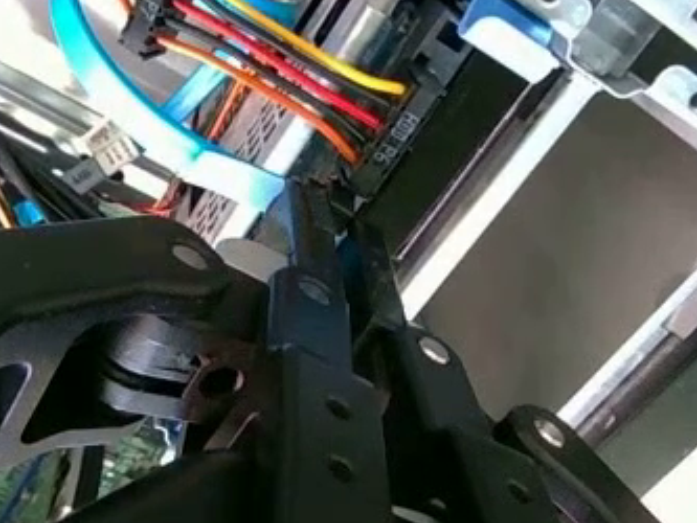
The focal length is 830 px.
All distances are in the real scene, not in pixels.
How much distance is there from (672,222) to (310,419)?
0.141 m

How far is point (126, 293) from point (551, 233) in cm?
17.6

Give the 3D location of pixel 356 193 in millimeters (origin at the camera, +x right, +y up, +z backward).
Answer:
(1, 13, -159)

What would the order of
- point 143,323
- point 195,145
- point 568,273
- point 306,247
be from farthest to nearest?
point 568,273
point 195,145
point 306,247
point 143,323

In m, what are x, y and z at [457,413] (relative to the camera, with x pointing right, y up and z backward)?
(0.015, -0.021, -0.116)

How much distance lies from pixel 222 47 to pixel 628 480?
12.2 cm

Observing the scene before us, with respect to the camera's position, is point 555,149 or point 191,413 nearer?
point 191,413

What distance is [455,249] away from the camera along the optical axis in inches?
6.72

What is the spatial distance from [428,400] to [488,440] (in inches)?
0.48

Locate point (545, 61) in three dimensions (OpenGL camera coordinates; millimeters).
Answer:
(33, 34, -145)

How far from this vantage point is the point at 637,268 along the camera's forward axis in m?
0.209

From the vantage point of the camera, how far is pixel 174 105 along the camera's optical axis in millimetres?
252

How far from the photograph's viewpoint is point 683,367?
0.554 feet

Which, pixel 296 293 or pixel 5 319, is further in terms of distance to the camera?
pixel 296 293

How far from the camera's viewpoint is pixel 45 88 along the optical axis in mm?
295

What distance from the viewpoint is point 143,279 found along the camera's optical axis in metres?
0.103

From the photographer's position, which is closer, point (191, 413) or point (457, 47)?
point (191, 413)

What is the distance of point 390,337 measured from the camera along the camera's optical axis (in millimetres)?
128

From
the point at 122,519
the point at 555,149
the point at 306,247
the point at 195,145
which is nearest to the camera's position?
the point at 122,519

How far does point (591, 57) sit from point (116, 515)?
0.123 m

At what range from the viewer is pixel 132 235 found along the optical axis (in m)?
0.110

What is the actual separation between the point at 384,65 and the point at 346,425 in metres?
0.085

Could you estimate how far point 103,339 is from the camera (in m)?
0.108
